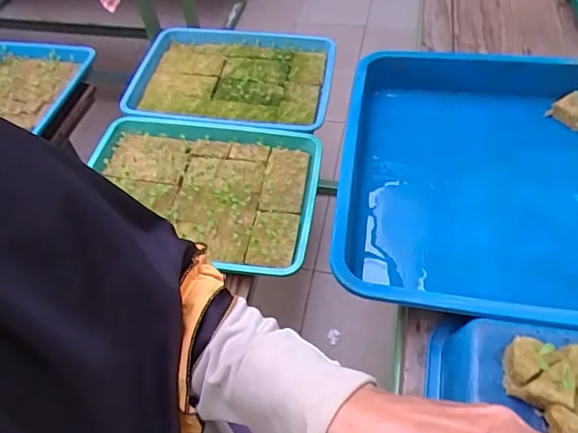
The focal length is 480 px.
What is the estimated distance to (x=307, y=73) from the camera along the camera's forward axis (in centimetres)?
103.3

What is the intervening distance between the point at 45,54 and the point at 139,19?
570 mm

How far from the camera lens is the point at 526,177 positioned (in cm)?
46.9

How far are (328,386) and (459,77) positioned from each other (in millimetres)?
404

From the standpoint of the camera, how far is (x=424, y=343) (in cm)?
37.9

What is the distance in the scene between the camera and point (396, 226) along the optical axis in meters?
0.445

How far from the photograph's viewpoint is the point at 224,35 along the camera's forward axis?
3.745 feet

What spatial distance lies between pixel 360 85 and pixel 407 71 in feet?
0.247

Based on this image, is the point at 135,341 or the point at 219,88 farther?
the point at 219,88

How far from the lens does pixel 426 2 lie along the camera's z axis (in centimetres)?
67.5

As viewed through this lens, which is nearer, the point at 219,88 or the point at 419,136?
the point at 419,136

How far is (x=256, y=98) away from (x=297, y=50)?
0.568 ft

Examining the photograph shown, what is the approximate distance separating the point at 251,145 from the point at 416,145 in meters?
0.456

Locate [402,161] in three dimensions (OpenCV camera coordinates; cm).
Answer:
(12.0, -5.8, 49.9)

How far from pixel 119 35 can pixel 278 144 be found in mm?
1121

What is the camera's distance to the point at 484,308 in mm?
347

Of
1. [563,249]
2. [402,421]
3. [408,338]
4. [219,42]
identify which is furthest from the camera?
[219,42]

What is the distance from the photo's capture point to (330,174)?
1623 millimetres

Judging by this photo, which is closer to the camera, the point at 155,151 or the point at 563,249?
the point at 563,249

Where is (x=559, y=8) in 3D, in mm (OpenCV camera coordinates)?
(376, -290, 661)

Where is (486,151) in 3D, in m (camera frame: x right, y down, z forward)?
(0.204, -0.067, 0.490)

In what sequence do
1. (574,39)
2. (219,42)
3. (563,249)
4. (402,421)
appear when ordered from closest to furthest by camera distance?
(402,421), (563,249), (574,39), (219,42)

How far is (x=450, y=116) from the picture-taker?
0.535 m
